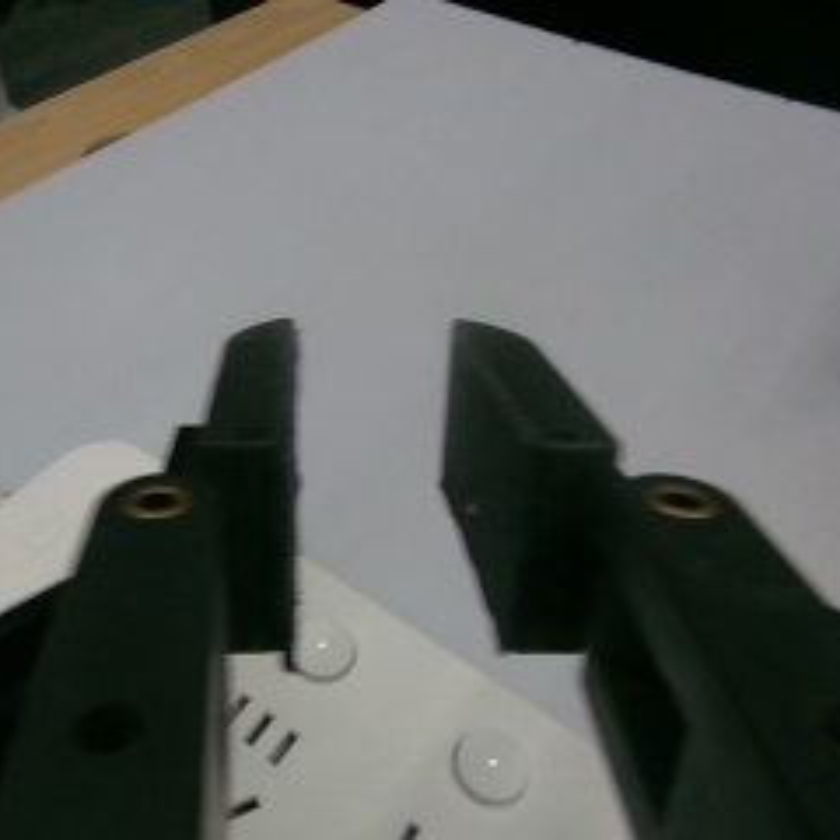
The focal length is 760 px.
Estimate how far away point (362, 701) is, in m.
0.162
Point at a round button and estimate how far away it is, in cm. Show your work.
Pixel: (491, 764)
Endpoints: (456, 766), (526, 766)
Span in the image = 526 - 456 = 70 px
Actual span: about 1.4 cm
Distance from the camera = focal length * actual span / span in the image = 760 * 1.4 / 70 = 15.2 cm
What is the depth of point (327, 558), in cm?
22.0
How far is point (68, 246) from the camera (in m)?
0.323
